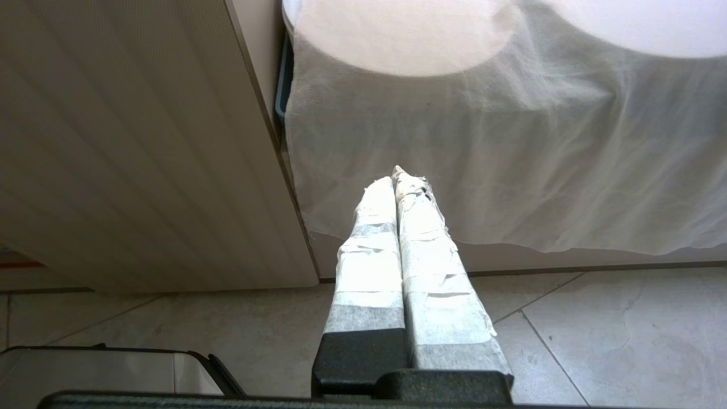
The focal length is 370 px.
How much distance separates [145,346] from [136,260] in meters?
0.225

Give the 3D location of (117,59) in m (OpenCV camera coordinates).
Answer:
(-0.178, -0.105, 0.261)

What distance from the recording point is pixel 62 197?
0.404 m

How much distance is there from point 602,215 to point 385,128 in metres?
0.347

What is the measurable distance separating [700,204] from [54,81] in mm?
707

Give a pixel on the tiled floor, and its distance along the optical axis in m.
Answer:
(568, 329), 0.674 m

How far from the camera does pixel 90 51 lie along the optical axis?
0.830ft

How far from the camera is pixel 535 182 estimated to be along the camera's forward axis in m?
0.419

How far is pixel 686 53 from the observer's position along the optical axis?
1.094ft

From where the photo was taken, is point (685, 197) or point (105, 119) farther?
point (685, 197)

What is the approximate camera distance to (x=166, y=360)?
0.448 metres

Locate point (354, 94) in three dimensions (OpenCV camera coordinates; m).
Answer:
(-0.009, -0.101, 0.332)

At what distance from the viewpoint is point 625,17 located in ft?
1.168

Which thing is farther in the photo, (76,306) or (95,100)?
(76,306)

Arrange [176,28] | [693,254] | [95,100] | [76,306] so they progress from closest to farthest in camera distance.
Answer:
1. [176,28]
2. [95,100]
3. [693,254]
4. [76,306]

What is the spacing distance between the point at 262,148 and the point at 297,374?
1.517ft

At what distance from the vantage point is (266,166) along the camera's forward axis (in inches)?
14.77

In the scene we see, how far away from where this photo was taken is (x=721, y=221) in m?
0.511

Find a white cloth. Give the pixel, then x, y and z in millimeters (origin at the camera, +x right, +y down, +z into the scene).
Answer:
(510, 158), at (157, -50, 388)
